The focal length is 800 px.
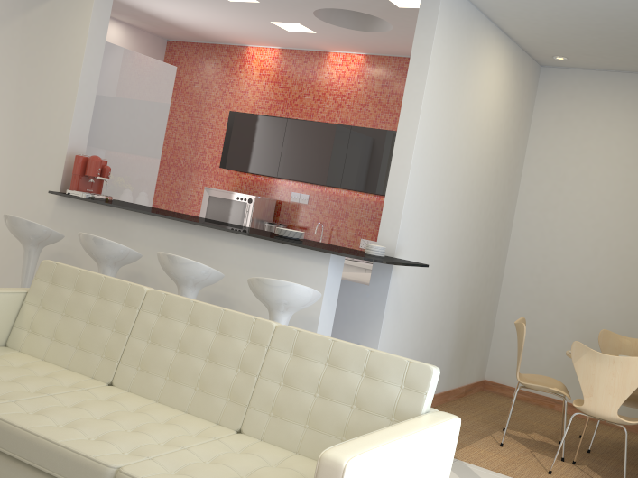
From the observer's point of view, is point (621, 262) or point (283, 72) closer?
point (621, 262)

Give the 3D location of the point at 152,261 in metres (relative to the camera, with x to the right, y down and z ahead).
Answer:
(-1.21, 0.17, 5.88)

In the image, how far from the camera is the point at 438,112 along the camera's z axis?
18.9 ft

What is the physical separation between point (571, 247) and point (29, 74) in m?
5.03

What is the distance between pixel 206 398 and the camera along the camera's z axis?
12.0 feet

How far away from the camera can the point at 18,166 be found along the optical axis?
6.69 metres

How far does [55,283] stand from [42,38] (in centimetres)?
313

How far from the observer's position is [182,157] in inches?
389

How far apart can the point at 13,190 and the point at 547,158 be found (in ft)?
15.7

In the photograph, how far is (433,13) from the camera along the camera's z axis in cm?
552

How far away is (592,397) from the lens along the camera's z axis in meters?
5.17

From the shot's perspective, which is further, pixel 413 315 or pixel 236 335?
pixel 413 315

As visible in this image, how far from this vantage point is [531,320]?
754 cm

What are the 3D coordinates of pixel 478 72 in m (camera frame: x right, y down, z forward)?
(1.28, -1.33, 6.29)

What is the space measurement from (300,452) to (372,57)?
5.99 m

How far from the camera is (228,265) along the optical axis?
18.1 ft

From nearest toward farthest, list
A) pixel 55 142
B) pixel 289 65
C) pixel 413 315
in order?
pixel 413 315 → pixel 55 142 → pixel 289 65

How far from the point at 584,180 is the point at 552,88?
95 cm

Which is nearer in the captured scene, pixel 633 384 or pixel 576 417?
pixel 633 384

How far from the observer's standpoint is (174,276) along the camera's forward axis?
201 inches

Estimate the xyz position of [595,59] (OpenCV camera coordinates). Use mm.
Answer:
(2469, -1601, 6997)

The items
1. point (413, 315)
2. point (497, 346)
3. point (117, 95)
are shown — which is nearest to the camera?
point (413, 315)

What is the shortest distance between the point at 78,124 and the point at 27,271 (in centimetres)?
126
